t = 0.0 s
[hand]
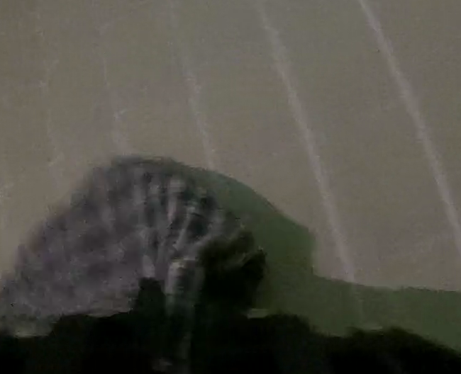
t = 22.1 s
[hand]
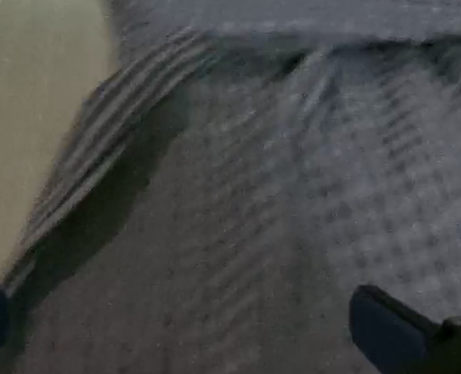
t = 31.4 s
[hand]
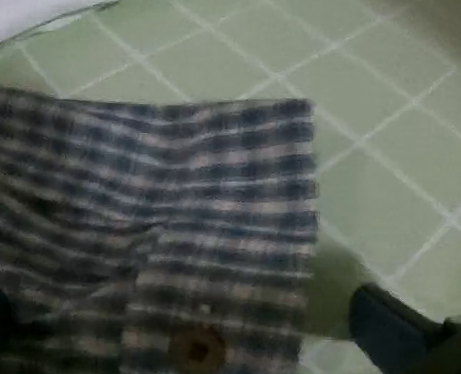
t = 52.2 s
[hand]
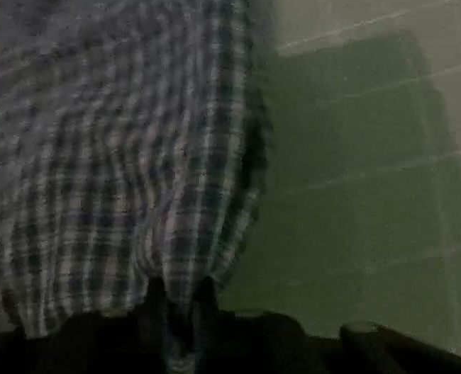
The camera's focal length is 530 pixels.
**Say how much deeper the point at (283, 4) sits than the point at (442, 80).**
64 mm, approximately.

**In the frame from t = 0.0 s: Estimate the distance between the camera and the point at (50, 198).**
The depth is 247 mm.

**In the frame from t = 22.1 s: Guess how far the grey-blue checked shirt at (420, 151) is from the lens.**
It's about 308 mm away.

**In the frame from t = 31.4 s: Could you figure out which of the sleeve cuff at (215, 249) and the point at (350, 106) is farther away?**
It's the point at (350, 106).

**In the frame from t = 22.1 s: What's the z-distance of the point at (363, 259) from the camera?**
I'd estimate 253 mm.

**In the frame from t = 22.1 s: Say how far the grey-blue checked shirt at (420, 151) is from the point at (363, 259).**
Best guess: 94 mm.

